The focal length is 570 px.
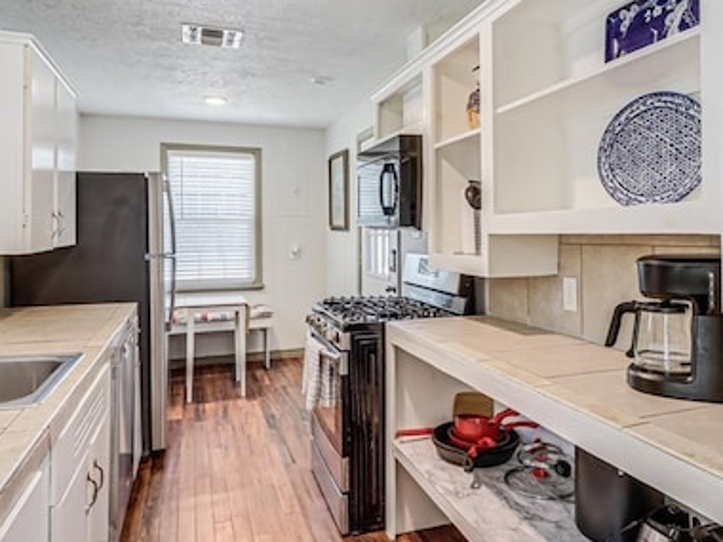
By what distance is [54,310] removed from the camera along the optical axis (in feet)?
10.7

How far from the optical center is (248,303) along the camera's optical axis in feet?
18.7

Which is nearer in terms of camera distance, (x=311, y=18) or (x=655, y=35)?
(x=655, y=35)

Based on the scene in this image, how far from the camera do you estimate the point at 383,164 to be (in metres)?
2.99

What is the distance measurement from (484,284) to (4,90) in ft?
7.06

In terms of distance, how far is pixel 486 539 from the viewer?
1.69 m

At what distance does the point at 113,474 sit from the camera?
8.31 feet

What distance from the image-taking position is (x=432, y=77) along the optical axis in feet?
8.45

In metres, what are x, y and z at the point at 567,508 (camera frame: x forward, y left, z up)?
(1.81, -0.66, -0.75)

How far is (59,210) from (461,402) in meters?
2.16

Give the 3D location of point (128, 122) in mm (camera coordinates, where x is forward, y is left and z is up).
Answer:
(5681, 2206, 1435)

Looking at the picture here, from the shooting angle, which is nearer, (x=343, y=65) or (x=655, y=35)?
(x=655, y=35)

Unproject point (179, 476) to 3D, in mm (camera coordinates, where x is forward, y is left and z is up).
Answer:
(3362, 985, -1124)

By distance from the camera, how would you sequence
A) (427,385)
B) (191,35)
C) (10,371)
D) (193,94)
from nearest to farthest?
(10,371)
(427,385)
(191,35)
(193,94)

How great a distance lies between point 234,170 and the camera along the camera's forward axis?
5.99 m

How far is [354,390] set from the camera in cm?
258

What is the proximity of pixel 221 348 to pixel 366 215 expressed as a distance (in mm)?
3147

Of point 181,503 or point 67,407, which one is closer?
point 67,407

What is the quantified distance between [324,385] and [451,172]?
3.81ft

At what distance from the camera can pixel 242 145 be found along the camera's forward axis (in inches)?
235

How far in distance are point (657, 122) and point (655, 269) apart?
0.56 m

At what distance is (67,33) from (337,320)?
7.40 feet

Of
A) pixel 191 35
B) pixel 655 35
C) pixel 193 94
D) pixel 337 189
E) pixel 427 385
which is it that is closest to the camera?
pixel 655 35
